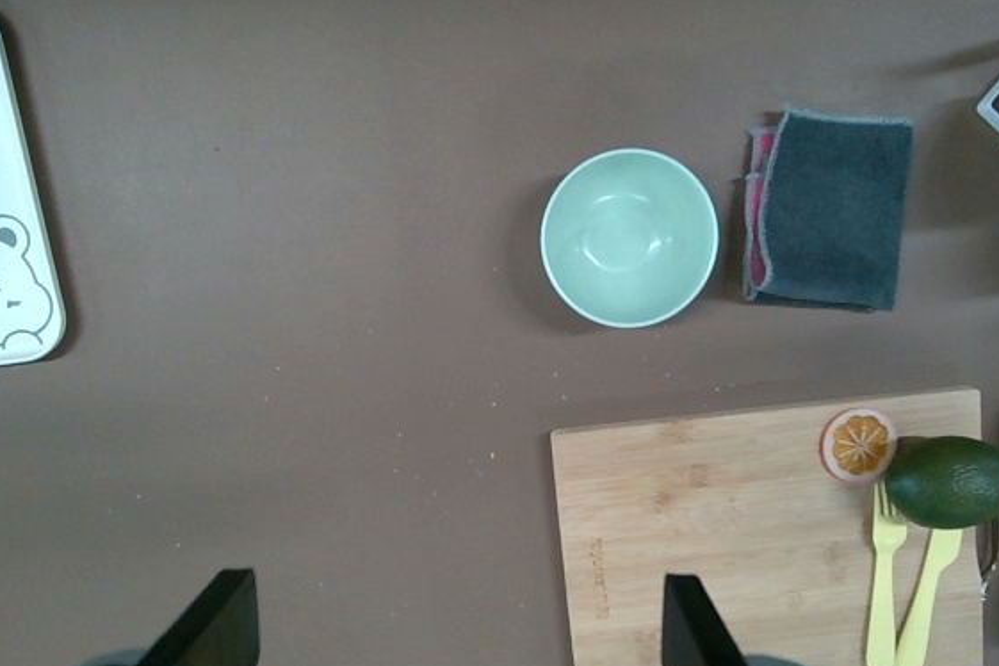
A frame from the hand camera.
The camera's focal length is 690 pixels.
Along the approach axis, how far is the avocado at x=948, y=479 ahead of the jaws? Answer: 295 mm.
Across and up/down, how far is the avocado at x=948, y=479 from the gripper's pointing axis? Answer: In the tool frame, pointing the fingers straight at the avocado at x=948, y=479 calls for a shift of 313 mm to the right and 71 mm down.
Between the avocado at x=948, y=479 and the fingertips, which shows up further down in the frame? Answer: The fingertips are further down in the frame.
